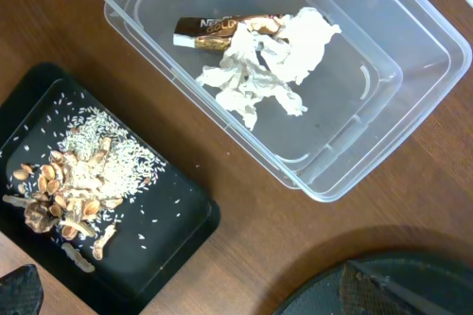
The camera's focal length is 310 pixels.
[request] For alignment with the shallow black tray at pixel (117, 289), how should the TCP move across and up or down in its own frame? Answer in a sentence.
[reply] The sideways and vertical offset from the gripper's axis to the shallow black tray at pixel (117, 289) is 95 millimetres left and 230 millimetres down.
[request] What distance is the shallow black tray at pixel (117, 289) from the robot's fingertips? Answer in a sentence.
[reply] The shallow black tray at pixel (117, 289) sits 325 millimetres from the gripper's fingertips.
